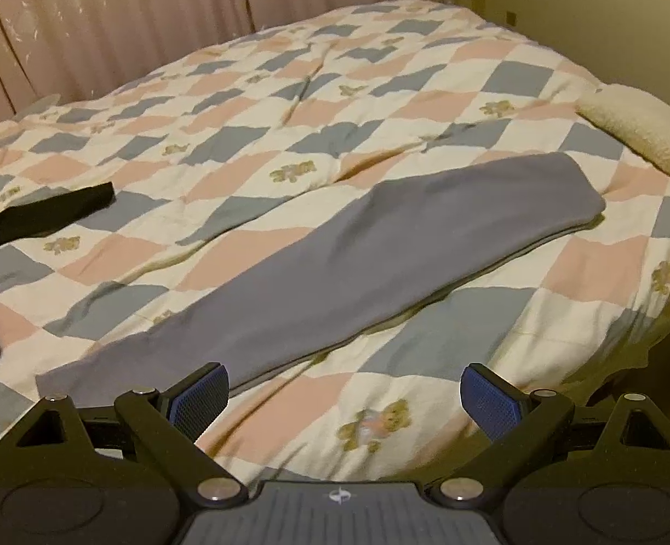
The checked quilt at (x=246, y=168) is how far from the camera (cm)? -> 75.3 centimetres
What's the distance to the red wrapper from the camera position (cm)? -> no red wrapper visible
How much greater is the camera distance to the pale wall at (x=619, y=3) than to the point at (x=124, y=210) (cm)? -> 49.0 centimetres
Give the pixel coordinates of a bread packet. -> not in view
